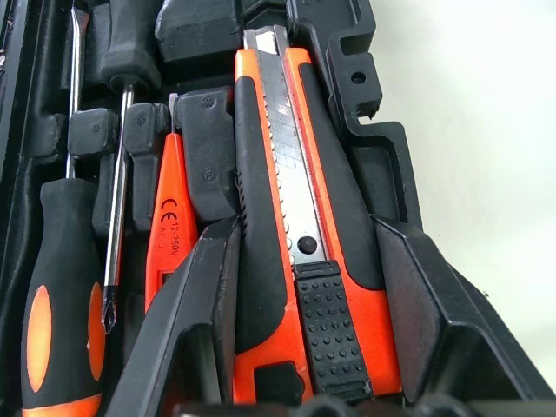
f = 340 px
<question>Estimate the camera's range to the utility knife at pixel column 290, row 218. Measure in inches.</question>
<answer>About 4.1 inches</answer>
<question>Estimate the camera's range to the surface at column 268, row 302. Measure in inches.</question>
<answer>About 3.5 inches</answer>
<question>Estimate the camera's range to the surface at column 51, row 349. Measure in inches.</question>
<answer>About 3.9 inches</answer>
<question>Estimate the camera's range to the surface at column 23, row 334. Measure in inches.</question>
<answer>About 4.1 inches</answer>
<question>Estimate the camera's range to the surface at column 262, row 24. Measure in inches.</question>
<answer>About 5.4 inches</answer>
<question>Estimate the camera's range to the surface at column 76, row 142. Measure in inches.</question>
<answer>About 5.0 inches</answer>
